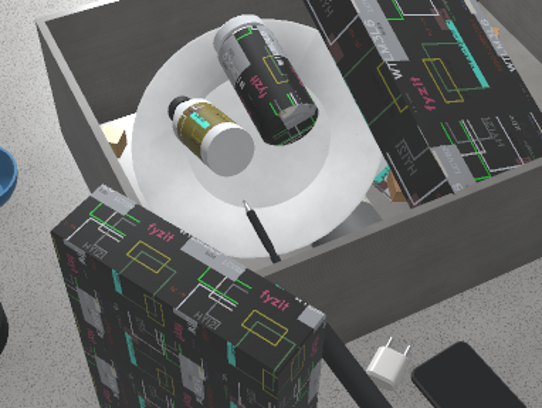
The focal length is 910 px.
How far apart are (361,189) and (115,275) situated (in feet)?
1.178

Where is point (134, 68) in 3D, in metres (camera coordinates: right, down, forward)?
(-0.158, -0.155, 1.050)

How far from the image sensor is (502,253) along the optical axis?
92.0 centimetres

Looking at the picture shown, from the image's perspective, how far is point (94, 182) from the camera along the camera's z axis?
963mm

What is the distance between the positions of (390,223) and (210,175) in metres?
0.241

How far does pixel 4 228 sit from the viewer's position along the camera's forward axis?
98.9 centimetres

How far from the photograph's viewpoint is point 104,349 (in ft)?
2.357

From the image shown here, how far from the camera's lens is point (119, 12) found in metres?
0.985

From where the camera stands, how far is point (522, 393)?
86.6 centimetres

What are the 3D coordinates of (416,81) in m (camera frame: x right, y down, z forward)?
(0.137, -0.115, 0.855)

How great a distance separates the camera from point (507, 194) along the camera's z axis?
0.834 meters

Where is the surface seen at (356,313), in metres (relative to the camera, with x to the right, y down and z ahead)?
(0.082, 0.104, 0.864)

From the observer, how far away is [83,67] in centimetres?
101.5

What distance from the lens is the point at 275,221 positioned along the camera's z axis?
0.917m
